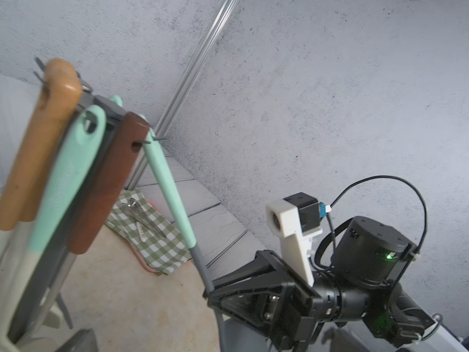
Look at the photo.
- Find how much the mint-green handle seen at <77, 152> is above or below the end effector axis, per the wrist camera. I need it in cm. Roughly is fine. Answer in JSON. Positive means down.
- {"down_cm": -4}
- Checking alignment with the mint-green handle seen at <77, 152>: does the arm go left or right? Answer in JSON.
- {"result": "left"}
